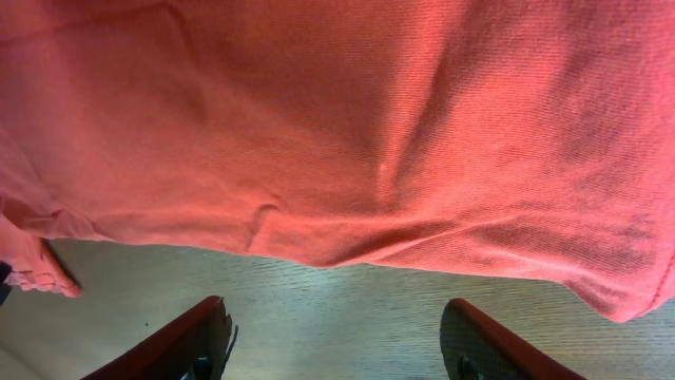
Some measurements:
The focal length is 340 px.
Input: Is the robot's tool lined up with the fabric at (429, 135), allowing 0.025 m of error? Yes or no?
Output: No
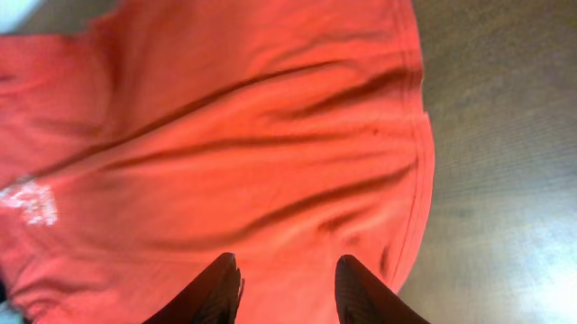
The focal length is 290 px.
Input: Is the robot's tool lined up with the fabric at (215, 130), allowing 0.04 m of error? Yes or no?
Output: No
